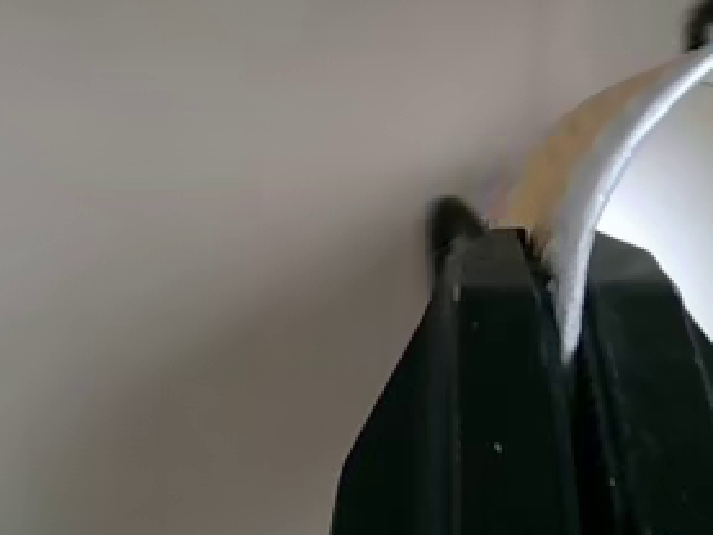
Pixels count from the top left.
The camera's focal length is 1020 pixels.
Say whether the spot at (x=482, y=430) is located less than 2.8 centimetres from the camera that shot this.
no
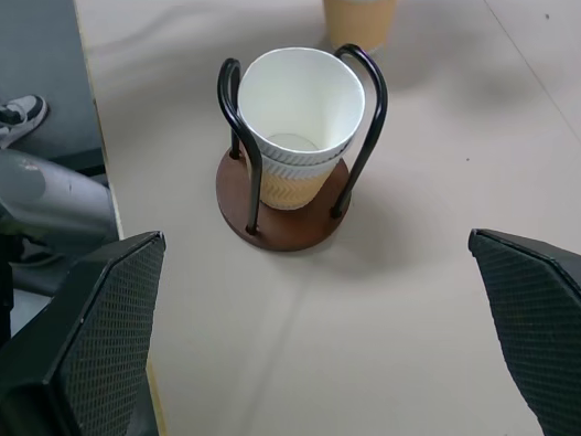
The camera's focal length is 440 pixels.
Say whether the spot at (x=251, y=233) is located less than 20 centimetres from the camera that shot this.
no
